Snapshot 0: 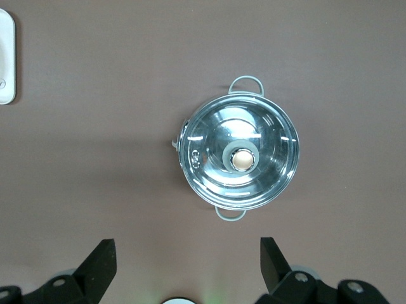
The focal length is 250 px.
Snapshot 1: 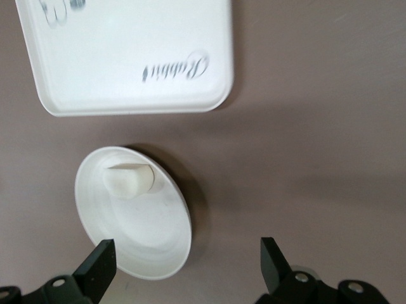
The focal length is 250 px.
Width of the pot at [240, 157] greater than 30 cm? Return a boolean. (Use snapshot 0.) false
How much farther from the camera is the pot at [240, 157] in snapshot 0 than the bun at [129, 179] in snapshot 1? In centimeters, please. 15.3 cm
